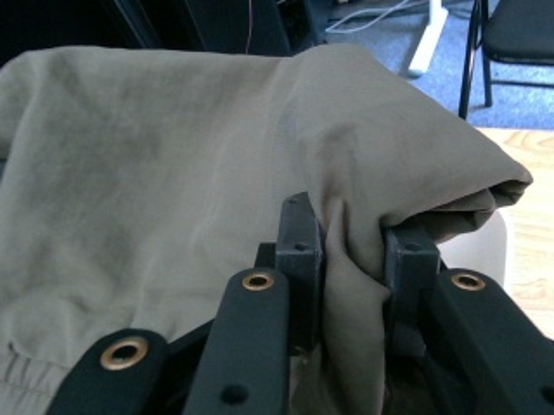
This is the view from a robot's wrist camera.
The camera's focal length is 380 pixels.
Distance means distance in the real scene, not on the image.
* **point-to-point distance the spot at pixel 109,114–the spot at pixel 373,363:** 0.15 m
* **measured depth of the spot at pixel 336,277:** 0.08 m
* **proximity winner the spot at pixel 78,130 vs the spot at pixel 393,146:** the spot at pixel 393,146
* **the spot at pixel 528,108–the spot at pixel 336,277 distance:** 1.38 m
* **the spot at pixel 109,114 vs the spot at pixel 528,108 farther:** the spot at pixel 528,108
* **front-most of the spot at pixel 373,363, the spot at pixel 447,97:** the spot at pixel 373,363
